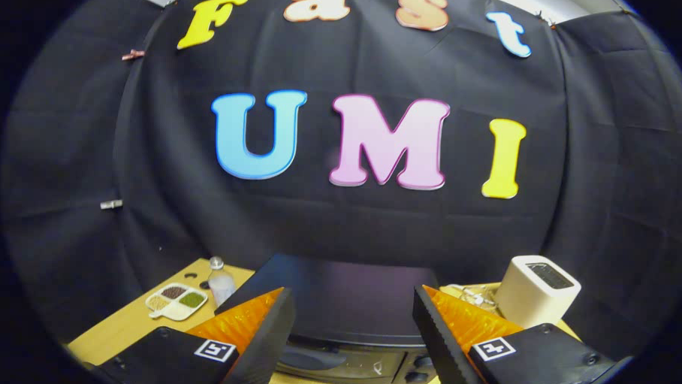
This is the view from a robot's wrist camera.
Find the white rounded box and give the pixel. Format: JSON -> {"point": [536, 290]}
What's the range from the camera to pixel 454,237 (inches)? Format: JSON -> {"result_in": 30.3}
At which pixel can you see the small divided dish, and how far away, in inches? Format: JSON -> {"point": [176, 302], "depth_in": 18.5}
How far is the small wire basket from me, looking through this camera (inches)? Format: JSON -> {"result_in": null}
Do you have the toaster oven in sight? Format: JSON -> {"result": true}
